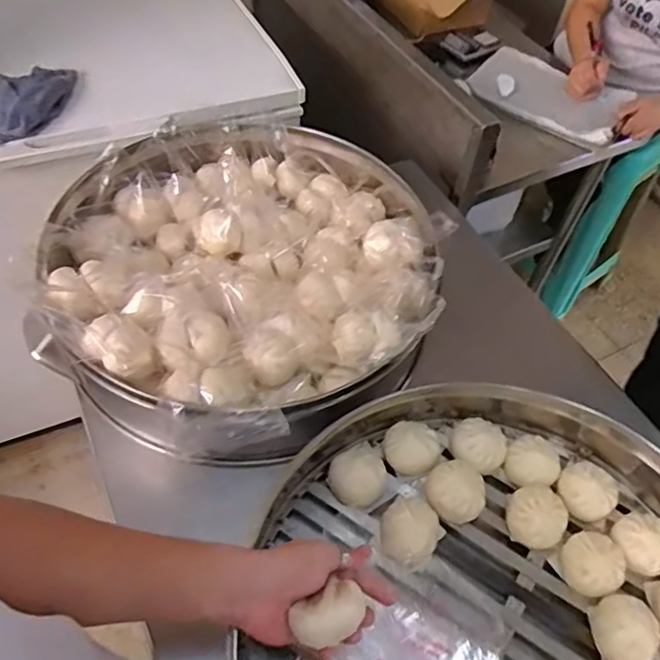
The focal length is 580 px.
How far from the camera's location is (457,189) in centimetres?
110.8

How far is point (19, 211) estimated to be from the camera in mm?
971

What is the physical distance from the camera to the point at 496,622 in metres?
0.637

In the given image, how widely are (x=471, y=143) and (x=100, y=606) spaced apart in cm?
89.8

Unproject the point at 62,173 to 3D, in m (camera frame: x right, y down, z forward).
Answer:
(-0.439, -0.257, 0.953)

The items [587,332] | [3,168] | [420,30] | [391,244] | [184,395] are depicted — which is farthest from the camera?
[587,332]

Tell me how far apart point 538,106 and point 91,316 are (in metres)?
1.114

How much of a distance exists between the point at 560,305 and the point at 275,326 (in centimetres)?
159.6

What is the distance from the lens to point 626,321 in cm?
221.1

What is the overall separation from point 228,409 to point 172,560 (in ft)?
0.613

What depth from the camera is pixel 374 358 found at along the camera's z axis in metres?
0.707

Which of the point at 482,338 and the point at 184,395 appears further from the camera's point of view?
the point at 482,338

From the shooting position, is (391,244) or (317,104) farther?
(317,104)

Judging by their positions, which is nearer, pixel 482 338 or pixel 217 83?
pixel 482 338

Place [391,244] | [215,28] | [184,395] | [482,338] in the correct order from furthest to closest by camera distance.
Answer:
[215,28] → [482,338] → [391,244] → [184,395]

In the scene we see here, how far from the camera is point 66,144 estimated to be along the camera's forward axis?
0.933 metres

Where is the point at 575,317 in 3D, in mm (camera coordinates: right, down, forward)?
(903, -46, 2132)

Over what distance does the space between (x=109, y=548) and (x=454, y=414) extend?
473 millimetres

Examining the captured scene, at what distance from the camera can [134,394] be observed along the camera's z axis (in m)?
0.665

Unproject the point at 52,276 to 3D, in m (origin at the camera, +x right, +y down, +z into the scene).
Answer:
(-0.347, -0.067, 0.726)

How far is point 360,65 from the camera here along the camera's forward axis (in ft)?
4.830

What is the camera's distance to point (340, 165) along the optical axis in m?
0.960

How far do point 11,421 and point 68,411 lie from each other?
127 millimetres
